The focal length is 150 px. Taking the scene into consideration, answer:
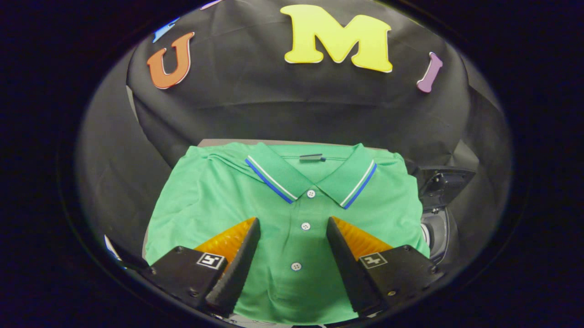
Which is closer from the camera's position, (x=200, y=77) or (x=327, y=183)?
(x=327, y=183)

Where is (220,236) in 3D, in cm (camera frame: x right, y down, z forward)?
(-6.0, 6.4, 9.1)

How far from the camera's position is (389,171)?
0.545 ft

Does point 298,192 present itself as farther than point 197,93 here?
No

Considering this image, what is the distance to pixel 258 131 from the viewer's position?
64.0 centimetres

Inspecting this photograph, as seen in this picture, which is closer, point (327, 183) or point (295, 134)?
point (327, 183)

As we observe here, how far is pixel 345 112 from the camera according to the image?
1.825 feet

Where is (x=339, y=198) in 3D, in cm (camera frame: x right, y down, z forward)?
(4.4, 3.8, 14.0)

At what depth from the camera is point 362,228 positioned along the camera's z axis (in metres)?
0.116

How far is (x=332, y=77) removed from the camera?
1.382ft

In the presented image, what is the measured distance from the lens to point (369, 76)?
1.314 ft

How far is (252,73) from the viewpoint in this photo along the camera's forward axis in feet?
1.309

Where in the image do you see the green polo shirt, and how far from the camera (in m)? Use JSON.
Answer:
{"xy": [292, 205], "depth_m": 0.142}

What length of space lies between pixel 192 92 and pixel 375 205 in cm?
72.7

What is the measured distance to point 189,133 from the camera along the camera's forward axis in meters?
0.606

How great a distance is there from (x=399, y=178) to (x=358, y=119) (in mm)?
523

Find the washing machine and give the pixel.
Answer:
[440, 218]

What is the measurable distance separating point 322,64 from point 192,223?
22.49 inches

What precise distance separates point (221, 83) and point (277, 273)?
63.2 cm

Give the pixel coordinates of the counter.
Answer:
(215, 142)
